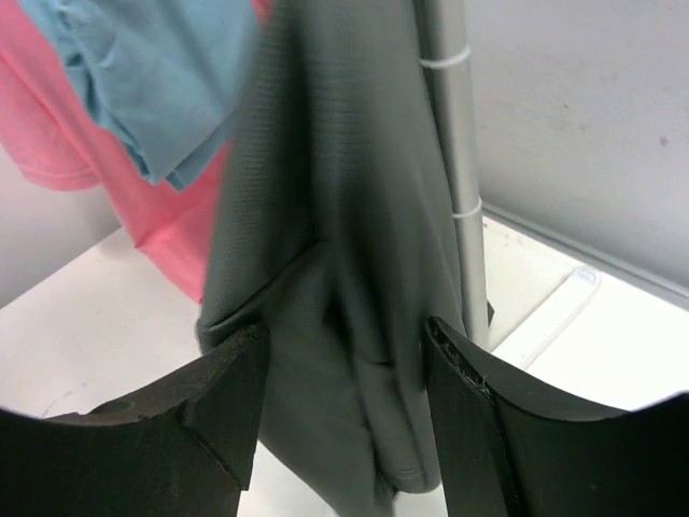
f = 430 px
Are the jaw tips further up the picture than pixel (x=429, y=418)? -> Yes.
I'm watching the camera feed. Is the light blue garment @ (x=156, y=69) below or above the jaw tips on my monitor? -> In the image, the light blue garment @ (x=156, y=69) is above the jaw tips.
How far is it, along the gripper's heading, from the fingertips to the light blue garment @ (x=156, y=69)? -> 35.3 centimeters.
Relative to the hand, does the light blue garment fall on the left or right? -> Going by the photo, left.
